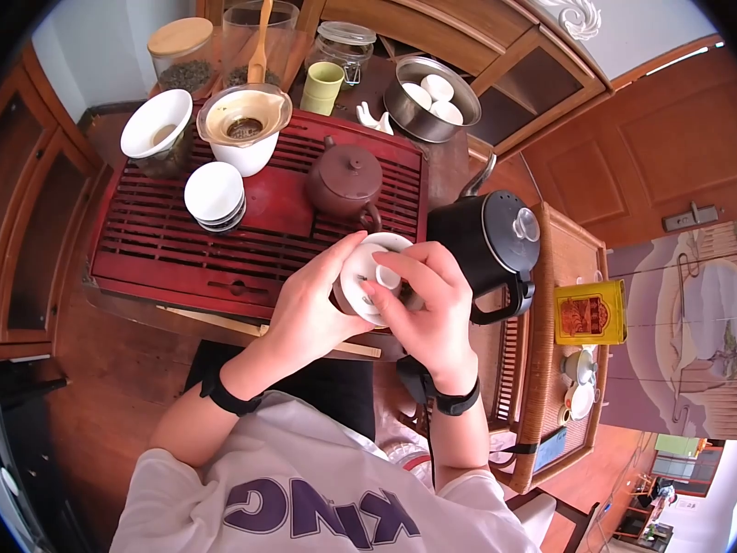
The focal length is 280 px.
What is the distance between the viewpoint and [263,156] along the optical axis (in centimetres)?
27.4

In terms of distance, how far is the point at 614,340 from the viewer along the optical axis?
15.99 inches

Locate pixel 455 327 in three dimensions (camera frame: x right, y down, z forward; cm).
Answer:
(7.4, 4.3, 23.0)

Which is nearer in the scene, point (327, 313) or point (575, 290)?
point (327, 313)

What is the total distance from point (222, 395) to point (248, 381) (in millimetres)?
35

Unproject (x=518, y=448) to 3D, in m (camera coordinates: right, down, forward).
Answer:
(0.344, 0.384, 0.489)

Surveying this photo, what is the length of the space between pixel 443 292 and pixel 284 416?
26.5cm

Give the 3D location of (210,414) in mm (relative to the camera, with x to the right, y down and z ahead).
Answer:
(-159, 134, 226)

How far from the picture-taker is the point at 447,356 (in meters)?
0.241

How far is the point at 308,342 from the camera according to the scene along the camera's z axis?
24.8 cm

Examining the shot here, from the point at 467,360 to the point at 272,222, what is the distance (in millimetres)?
255

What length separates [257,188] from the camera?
306 mm

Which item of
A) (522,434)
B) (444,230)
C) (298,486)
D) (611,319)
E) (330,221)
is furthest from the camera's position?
(522,434)

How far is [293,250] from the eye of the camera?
0.307 meters

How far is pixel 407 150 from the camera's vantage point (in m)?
0.377

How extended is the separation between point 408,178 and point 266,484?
1.305 feet

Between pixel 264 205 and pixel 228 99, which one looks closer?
pixel 228 99

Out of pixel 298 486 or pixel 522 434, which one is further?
pixel 522 434

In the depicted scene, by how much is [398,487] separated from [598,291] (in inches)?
21.03

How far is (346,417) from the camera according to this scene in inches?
17.01

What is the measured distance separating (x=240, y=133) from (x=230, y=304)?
17.8cm

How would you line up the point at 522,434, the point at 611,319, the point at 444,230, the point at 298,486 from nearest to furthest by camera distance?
the point at 298,486 < the point at 444,230 < the point at 611,319 < the point at 522,434

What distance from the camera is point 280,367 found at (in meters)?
0.249
